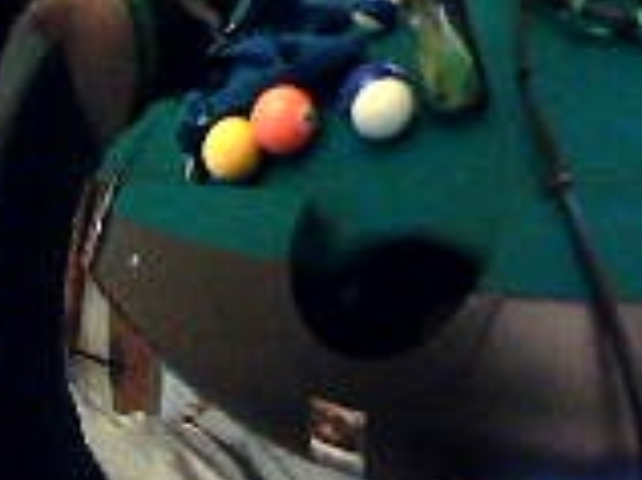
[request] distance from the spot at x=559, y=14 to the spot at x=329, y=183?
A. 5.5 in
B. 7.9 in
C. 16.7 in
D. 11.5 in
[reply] D
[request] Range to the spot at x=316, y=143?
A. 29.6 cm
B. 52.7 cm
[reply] A
